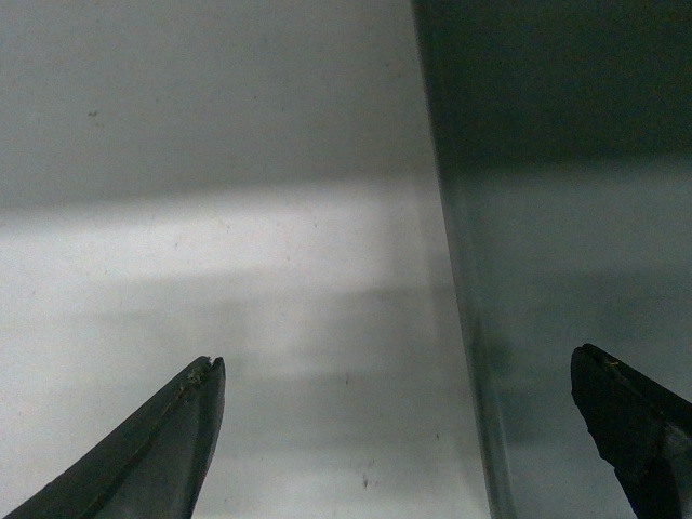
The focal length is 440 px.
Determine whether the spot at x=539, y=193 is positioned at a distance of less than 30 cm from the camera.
yes
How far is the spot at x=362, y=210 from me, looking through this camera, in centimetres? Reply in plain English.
It's about 13.8 cm away.
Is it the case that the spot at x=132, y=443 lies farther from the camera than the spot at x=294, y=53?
no
